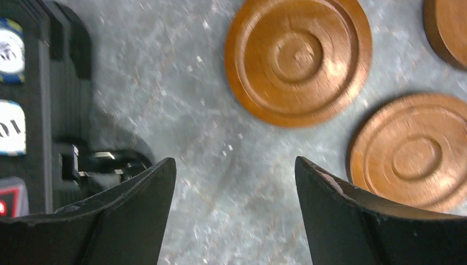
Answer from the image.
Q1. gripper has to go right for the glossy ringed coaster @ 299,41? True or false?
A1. true

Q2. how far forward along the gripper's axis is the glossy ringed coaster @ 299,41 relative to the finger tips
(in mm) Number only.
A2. 86

